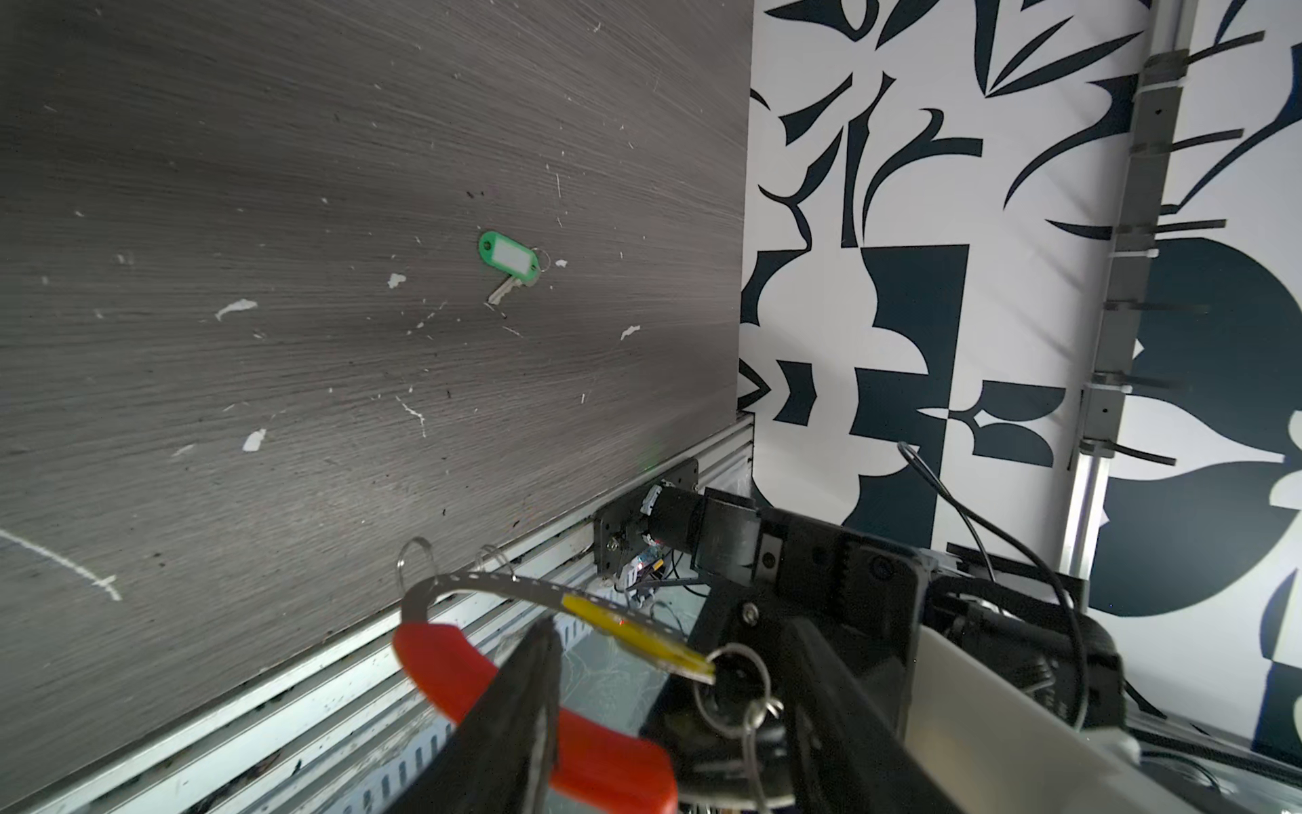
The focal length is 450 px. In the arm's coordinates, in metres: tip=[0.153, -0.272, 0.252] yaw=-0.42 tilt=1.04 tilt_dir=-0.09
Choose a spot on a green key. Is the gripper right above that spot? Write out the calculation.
Green key: at (509, 262)
Where the gripper would land: (231, 453)
Offset right in the image ≈ 0.164 m
Offset up in the image ≈ 0.093 m
Image right, in the arm's axes = (cos(yaw), sin(yaw)) = (cos(-0.42), sin(-0.42)) = (0.913, -0.408)
Image up, in the arm's axes = (-sin(yaw), cos(yaw)) = (0.408, 0.913)
Move = offset right × image right + offset up × image up = 0.164 × (0.913, -0.408) + 0.093 × (0.408, 0.913) = (0.188, 0.018) m
New position = tip + move = (0.153, -0.272) + (0.188, 0.018) = (0.341, -0.254) m
Length of the move = √(0.188² + 0.018²) = 0.189 m
Lined up (within 0.02 m)? 0.189 ≥ 0.02, so no
